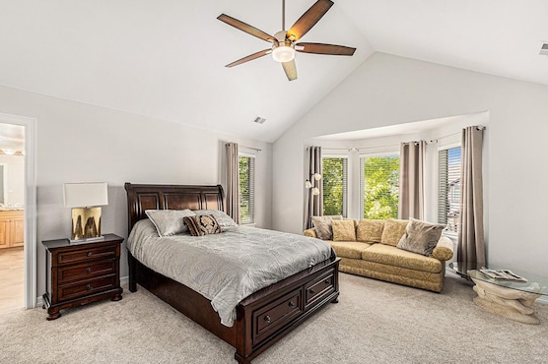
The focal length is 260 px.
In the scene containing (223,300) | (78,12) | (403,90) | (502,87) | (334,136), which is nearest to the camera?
(223,300)

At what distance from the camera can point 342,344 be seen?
8.21ft

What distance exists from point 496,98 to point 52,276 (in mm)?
6194

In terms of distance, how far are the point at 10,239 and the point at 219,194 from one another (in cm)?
532

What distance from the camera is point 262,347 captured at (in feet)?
7.41

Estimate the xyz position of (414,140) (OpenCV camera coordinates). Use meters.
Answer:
(2.74, -0.81, 5.43)

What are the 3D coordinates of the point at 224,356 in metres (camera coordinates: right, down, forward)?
(-0.44, 1.55, 2.26)

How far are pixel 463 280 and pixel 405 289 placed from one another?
3.89 feet

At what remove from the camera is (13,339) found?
2.34 metres

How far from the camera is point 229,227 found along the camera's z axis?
402 centimetres

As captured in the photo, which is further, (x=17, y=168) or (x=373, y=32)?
(x=17, y=168)

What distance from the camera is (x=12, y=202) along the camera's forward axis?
635 centimetres

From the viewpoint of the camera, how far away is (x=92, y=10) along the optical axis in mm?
2621

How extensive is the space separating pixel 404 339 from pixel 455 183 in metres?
3.34

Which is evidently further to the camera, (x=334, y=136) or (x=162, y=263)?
(x=334, y=136)

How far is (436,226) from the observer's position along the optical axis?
426 centimetres

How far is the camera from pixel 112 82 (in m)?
3.47

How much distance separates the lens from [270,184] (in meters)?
6.68

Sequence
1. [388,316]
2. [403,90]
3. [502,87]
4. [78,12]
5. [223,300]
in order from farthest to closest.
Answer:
1. [403,90]
2. [502,87]
3. [388,316]
4. [78,12]
5. [223,300]

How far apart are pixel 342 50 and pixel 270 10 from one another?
4.16 ft

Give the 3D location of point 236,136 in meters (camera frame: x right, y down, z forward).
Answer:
(-0.85, -0.99, 5.77)

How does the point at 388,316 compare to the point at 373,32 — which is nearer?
the point at 388,316

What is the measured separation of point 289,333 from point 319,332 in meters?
0.33
